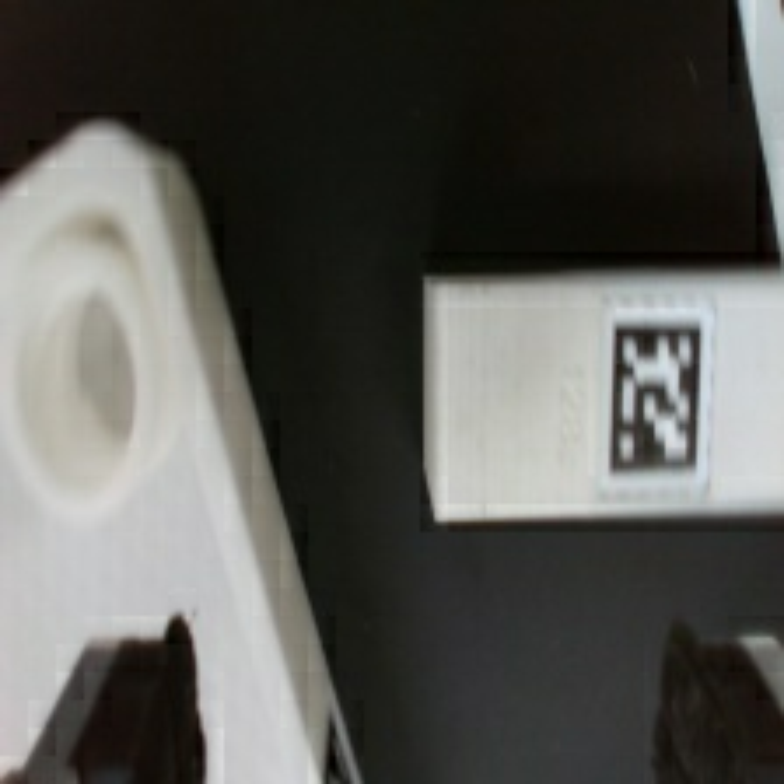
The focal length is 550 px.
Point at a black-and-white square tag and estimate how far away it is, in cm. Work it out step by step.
Position in the image: (659, 355)
Edges: (608, 395), (709, 398)
Size in pixels = sqrt((709 - 608)^2 + (398 - 395)^2) = 101 px
Physical size ≈ 2.3 cm
Distance from the camera = focal length * physical size / size in pixels = 550 * 2.3 / 101 = 12.5 cm
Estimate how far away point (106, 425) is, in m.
0.148
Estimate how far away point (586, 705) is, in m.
0.161
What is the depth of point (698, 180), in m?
0.151
